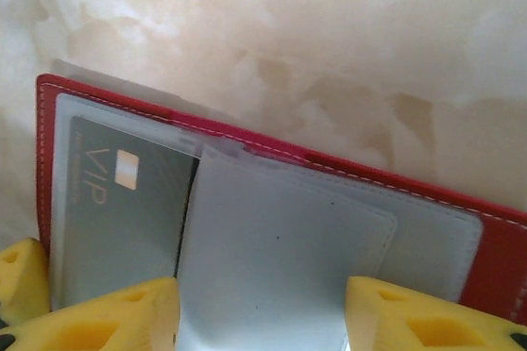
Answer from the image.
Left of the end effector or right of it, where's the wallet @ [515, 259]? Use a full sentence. Relative to my fingers, the wallet @ [515, 259] is on my right.
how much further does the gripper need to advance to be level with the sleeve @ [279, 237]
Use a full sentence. Measured along the approach axis, the fingertips are short of the sleeve @ [279, 237] by 13 mm.
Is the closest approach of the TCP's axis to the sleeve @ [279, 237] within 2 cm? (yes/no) yes
